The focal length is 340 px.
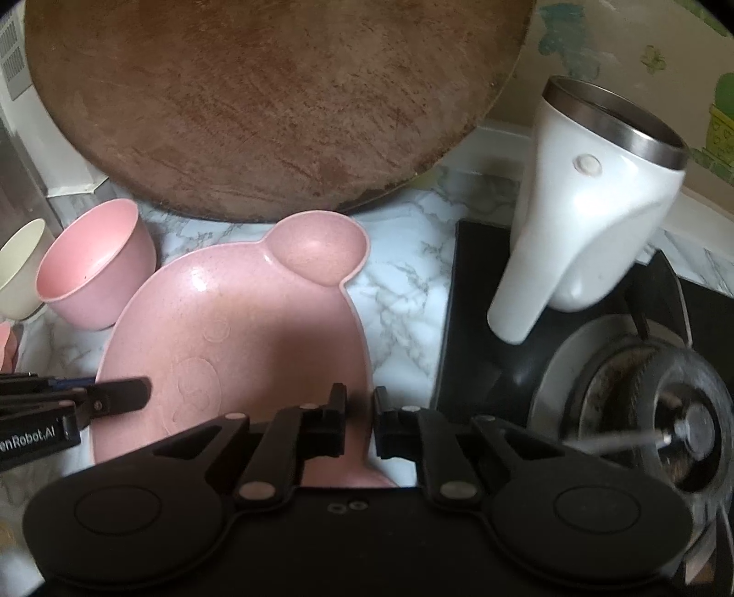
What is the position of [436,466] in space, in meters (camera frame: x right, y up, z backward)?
(0.016, -0.032, -0.065)

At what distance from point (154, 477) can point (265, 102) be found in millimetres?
214

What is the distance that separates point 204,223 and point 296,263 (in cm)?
13.4

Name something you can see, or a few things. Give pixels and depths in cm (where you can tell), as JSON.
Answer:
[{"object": "black stove", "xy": [477, 293], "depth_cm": 22.3}, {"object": "white steel-rimmed mug", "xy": [583, 202], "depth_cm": 11.4}, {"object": "gas burner", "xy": [650, 404]}]

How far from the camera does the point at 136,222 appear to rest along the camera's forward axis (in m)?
0.209

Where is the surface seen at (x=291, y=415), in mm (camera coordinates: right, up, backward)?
(-20, -30, -94)

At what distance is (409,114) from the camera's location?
0.183 meters

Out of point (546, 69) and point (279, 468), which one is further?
point (546, 69)

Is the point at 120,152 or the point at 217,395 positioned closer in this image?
the point at 217,395

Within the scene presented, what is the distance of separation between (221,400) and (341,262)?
11.4 centimetres

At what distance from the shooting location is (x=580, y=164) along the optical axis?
11.3 centimetres

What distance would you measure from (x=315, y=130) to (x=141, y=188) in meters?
0.181

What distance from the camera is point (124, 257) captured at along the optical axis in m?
0.197

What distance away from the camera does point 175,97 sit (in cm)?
17.8

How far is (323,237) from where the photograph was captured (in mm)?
228

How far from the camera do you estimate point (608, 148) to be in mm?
106

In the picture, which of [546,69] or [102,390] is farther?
[546,69]

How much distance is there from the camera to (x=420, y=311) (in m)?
0.223
